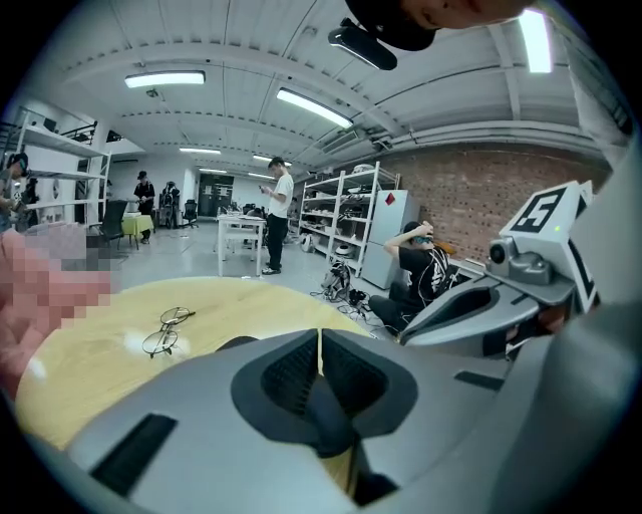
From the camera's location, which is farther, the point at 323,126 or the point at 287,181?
the point at 323,126

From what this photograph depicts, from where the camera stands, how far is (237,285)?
370mm

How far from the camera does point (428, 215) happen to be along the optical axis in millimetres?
2118

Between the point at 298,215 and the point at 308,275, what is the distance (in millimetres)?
3726

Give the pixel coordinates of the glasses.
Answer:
[165,329]

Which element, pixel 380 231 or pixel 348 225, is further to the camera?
pixel 348 225

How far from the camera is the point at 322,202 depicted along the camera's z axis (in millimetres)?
4370

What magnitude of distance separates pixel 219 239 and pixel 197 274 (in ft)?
2.181

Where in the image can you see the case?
[234, 344]

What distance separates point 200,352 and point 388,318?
4.287ft

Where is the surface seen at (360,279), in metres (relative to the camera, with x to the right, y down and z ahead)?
(0.729, 0.425, 2.646)

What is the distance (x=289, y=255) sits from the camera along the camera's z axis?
3.413 metres

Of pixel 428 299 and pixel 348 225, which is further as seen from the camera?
pixel 348 225

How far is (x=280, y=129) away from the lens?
2.867 metres

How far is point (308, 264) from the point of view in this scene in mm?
3033

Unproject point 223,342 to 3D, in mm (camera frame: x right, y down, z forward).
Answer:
(-152, 137, 195)

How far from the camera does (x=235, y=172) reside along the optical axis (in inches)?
194.01

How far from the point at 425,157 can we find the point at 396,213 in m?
1.320

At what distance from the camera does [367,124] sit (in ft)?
7.582
